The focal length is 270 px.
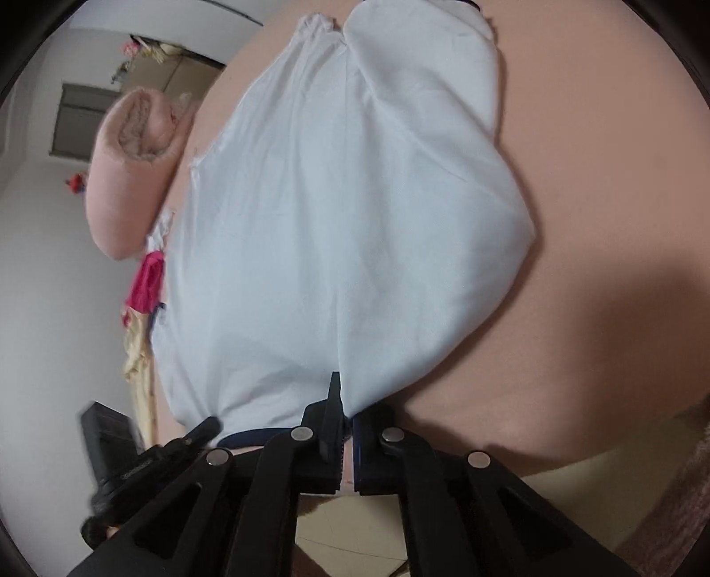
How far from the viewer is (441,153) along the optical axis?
0.332 ft

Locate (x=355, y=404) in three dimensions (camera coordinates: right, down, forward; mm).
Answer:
(0, 39, 104)

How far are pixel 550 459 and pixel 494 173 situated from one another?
4.91 inches

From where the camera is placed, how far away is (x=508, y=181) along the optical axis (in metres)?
0.091

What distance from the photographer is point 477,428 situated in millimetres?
106

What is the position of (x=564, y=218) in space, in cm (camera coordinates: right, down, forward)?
(9.2, -3.9, 8.9)

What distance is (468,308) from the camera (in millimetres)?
97

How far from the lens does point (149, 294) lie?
0.453 metres

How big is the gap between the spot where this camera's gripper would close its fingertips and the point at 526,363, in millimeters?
79

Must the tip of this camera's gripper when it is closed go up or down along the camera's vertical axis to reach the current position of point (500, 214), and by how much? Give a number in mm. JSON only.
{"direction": "up", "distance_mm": 72}

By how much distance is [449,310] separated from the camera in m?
0.098

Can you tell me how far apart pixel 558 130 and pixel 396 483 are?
17.0 centimetres

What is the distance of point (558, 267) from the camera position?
0.091 m

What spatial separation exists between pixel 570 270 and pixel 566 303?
0.014 metres

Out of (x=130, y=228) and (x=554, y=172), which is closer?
(x=554, y=172)

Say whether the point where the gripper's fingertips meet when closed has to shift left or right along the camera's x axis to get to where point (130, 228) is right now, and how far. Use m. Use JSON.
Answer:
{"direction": "left", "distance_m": 0.816}

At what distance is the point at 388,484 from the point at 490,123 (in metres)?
0.167

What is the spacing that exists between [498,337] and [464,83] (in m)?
0.146

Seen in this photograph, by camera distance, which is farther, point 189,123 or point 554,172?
point 189,123

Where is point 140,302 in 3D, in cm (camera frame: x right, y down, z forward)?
(-46.5, -0.9, 45.6)

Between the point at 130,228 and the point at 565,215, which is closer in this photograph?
the point at 565,215

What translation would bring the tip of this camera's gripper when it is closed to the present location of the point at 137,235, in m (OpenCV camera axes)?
(-0.812, -0.302, 0.625)

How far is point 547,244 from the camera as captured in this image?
9.5 centimetres

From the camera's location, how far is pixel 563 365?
0.086 m

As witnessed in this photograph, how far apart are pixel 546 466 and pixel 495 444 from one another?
0.095ft
